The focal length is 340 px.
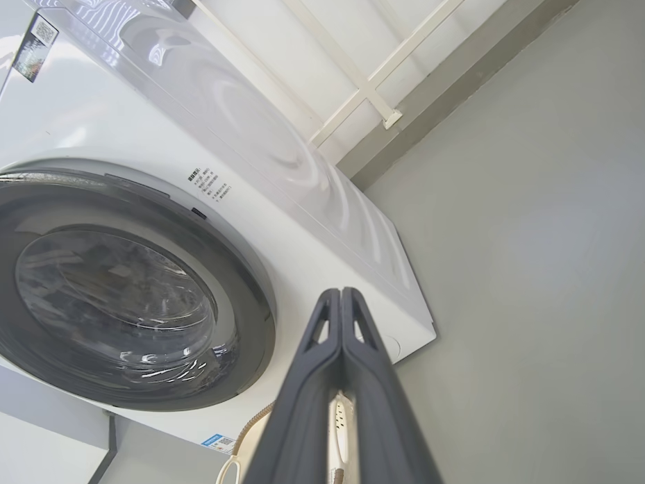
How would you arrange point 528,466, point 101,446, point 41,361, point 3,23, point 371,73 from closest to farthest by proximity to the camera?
point 3,23 < point 528,466 < point 41,361 < point 371,73 < point 101,446

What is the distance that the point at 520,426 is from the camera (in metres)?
0.417

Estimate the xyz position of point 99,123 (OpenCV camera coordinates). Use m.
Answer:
(-0.238, -0.127, 0.366)

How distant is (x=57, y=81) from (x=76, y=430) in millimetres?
1605

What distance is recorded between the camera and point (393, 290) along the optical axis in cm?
55.3

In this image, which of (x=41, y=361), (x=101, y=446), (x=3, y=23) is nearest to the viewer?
(x=3, y=23)

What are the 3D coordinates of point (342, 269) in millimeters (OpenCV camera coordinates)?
(29, 39, 481)

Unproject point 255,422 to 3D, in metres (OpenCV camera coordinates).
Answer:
(-0.123, 0.335, 0.635)

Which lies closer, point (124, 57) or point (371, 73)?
point (124, 57)

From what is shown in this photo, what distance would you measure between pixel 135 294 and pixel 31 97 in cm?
30.4

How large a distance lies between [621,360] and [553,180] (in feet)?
1.201

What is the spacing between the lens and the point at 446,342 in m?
0.582

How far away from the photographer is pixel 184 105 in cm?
40.4

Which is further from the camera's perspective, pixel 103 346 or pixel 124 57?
pixel 103 346

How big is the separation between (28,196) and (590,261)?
721 millimetres

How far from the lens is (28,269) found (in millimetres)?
482

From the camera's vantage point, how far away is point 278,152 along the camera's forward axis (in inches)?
21.14

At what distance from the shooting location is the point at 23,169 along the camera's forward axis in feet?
1.203

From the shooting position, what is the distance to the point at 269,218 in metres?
0.435

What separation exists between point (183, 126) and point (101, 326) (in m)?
0.408

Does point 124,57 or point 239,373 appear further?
point 239,373

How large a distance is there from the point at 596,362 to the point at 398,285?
0.924 feet

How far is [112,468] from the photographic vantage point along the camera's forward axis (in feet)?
4.403
